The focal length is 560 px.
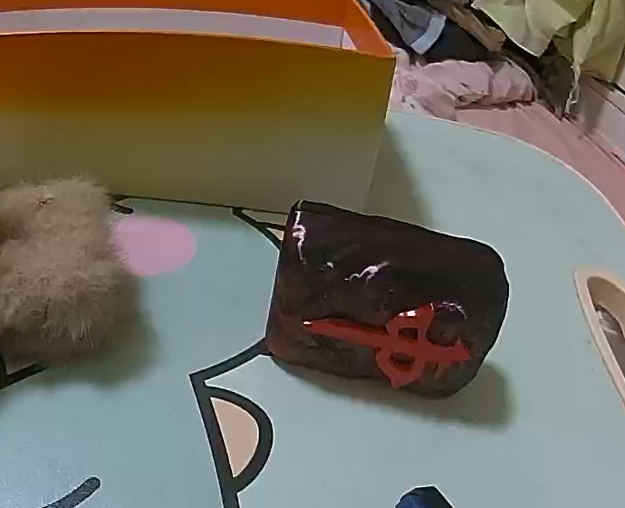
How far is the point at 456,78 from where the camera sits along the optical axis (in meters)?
0.904

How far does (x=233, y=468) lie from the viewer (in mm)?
121

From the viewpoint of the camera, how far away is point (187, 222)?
198 mm

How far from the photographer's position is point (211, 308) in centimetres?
16.4

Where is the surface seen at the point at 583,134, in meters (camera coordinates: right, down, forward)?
(0.528, -0.236, 0.960)

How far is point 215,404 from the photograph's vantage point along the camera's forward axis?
13.5 centimetres

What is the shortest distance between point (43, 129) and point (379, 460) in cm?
15.8

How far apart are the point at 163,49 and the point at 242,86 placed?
0.093 ft

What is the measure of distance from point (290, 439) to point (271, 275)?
6.4 centimetres

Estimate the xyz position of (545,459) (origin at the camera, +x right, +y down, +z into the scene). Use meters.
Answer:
(0.069, 0.053, 0.141)

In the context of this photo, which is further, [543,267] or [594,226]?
[594,226]

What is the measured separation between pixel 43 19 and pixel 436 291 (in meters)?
0.262

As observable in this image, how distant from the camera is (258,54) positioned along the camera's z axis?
0.173 meters

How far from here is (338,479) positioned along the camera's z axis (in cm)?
12.4

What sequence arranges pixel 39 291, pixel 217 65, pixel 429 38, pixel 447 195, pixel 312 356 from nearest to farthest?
pixel 39 291 < pixel 312 356 < pixel 217 65 < pixel 447 195 < pixel 429 38

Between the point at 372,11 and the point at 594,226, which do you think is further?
the point at 372,11

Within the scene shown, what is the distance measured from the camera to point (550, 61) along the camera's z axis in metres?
1.000

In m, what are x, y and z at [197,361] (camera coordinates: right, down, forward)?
(-0.031, 0.029, 0.146)

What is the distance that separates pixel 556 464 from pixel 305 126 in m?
0.132

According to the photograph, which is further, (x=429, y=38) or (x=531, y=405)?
(x=429, y=38)

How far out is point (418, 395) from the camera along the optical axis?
0.496 ft

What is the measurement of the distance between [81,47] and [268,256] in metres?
0.095

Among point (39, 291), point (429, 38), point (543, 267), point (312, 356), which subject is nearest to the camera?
point (39, 291)
